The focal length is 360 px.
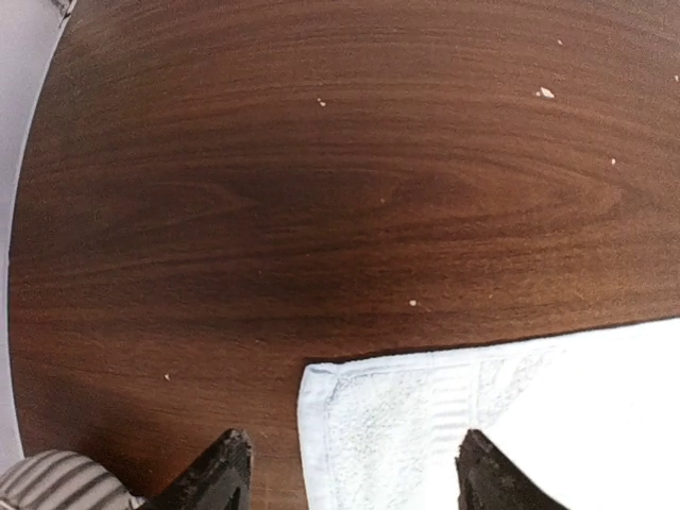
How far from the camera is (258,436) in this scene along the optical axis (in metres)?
0.159

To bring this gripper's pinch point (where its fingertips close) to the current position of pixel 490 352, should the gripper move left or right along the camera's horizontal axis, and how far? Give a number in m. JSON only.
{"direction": "right", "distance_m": 0.065}

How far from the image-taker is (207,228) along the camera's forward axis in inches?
6.66

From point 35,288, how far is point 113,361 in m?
0.085

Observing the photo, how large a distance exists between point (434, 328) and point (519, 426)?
0.223 ft

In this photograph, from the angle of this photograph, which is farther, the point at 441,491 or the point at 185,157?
the point at 185,157

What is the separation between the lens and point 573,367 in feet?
0.498

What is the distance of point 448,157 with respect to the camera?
0.543 feet

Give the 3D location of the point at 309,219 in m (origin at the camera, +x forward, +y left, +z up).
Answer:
(0.167, 0.018, 0.022)

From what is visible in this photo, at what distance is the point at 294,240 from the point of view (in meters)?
0.166

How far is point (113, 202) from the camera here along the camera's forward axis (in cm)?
17.5

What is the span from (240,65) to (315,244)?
11.6cm

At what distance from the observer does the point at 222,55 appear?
0.588ft

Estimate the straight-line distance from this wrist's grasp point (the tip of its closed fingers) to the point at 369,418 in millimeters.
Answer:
66

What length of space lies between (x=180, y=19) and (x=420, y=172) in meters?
0.194

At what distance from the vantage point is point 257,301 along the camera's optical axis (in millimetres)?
165

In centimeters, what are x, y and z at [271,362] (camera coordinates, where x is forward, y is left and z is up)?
(16.2, 3.6, -4.6)

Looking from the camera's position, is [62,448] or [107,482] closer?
[107,482]

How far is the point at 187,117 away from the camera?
0.578ft

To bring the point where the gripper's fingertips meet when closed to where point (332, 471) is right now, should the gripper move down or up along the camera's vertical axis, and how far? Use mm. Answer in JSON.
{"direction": "down", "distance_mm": 46}

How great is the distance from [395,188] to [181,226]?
0.361 ft

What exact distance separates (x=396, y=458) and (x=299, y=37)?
231 mm

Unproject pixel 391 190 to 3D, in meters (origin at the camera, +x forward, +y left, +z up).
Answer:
(0.166, -0.020, 0.035)

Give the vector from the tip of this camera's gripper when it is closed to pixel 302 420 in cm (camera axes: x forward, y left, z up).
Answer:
(6.3, 2.3, -1.9)
